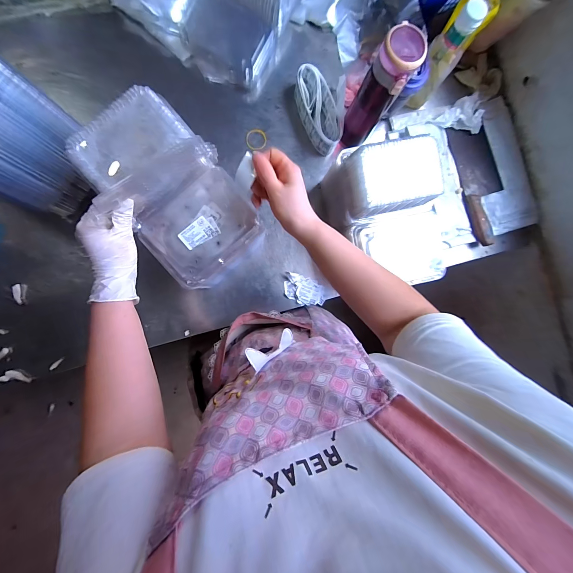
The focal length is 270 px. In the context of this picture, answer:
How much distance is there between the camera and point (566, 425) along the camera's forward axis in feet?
0.60

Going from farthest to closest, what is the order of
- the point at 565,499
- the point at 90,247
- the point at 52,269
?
the point at 52,269 > the point at 90,247 > the point at 565,499

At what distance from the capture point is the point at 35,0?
1.781ft

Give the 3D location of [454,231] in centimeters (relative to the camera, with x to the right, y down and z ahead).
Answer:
(37.4, -12.3, 60.2)

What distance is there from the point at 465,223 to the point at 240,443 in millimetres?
667

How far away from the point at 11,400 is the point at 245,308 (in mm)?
1275

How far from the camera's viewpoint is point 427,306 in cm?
37.1

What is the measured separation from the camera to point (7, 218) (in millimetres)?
517

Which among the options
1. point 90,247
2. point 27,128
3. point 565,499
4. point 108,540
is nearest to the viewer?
point 565,499

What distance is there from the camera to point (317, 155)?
629 millimetres

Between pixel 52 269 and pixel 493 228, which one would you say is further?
pixel 493 228

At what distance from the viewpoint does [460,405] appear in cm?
22.9

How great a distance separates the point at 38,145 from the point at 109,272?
27.3 centimetres

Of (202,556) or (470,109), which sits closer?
(202,556)

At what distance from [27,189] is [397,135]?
2.295ft

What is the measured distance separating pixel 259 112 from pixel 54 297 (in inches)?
23.09

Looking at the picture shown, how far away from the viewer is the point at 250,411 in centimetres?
25.5

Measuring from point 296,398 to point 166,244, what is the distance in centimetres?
31.3

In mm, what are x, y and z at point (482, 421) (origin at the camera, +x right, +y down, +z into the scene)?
(155, 106, 214)

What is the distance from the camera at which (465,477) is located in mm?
176

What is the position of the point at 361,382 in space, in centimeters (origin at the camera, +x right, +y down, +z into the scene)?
(6.9, 8.9, 25.2)

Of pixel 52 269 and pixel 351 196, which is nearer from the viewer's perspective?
pixel 351 196

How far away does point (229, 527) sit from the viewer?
0.19m
